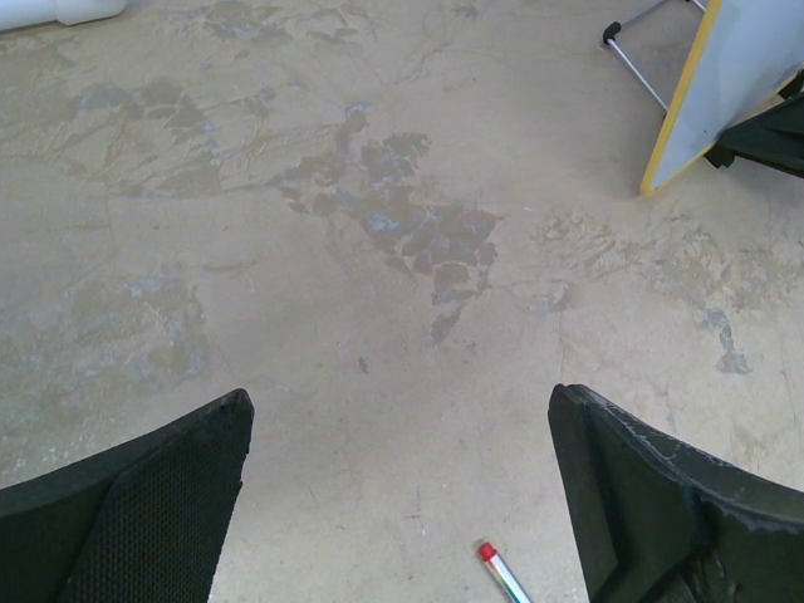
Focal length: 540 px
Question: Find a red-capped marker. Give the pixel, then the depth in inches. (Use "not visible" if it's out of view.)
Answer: (501,572), 13.3 in

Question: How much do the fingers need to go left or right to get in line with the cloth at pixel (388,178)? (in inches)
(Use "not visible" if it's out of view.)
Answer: not visible

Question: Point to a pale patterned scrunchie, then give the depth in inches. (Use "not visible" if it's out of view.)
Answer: not visible

